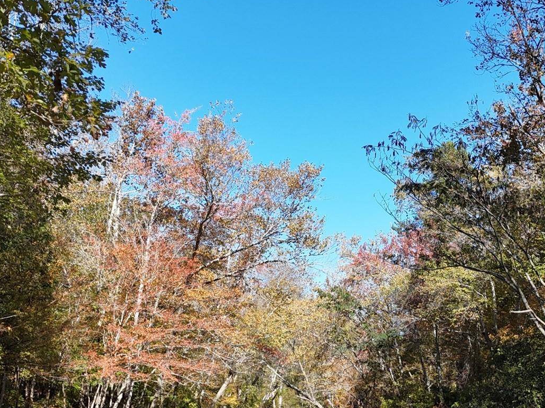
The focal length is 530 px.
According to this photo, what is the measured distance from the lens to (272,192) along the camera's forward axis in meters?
22.0

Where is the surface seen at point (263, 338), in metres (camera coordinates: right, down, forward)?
(-0.27, 4.90, 20.77)

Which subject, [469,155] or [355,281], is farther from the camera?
[355,281]

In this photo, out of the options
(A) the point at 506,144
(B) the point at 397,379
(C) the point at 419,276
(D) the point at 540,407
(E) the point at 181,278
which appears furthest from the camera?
(B) the point at 397,379

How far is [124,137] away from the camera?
2097cm

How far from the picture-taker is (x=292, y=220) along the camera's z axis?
22006 mm

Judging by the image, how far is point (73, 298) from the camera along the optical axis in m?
18.1

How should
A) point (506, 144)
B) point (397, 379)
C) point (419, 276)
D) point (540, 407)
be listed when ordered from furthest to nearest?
point (397, 379)
point (419, 276)
point (540, 407)
point (506, 144)

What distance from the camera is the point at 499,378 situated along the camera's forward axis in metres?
16.7

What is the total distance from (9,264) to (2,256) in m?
0.87

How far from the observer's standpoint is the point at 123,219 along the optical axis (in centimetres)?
2218

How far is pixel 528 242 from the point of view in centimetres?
1143

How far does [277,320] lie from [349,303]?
20.8 ft

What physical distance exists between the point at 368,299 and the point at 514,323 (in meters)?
7.58

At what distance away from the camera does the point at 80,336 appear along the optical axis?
17659 mm

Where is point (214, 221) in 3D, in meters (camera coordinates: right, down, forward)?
(-2.29, 0.62, 21.85)

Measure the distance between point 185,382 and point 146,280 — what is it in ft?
12.0

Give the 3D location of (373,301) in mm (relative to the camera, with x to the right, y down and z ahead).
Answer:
(4747, 4433, 25343)

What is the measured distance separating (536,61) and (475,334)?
53.9 feet

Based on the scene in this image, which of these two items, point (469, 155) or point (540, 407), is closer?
point (469, 155)

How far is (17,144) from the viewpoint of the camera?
733cm

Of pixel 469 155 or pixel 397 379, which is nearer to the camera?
pixel 469 155

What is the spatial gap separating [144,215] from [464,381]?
1481 cm
